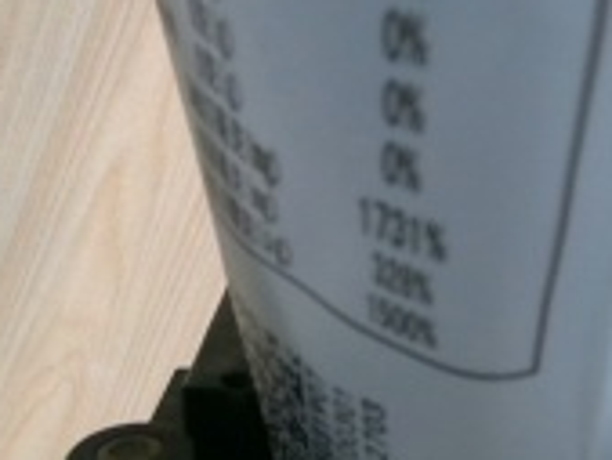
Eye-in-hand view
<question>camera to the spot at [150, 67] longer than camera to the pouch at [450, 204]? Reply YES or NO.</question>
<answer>YES</answer>
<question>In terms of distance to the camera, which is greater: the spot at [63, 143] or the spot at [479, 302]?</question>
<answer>I'd go with the spot at [63, 143].</answer>
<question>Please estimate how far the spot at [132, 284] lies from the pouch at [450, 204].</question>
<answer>Estimated: 25.8cm.</answer>
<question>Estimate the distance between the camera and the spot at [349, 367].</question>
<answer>It's roughly 6.1cm from the lens.</answer>
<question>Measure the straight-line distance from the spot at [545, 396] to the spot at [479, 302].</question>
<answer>About 1.0cm.</answer>
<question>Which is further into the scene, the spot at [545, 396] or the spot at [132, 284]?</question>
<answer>The spot at [132, 284], I'd say.</answer>
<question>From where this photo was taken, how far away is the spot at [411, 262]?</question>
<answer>Roughly 5.2cm from the viewpoint.</answer>
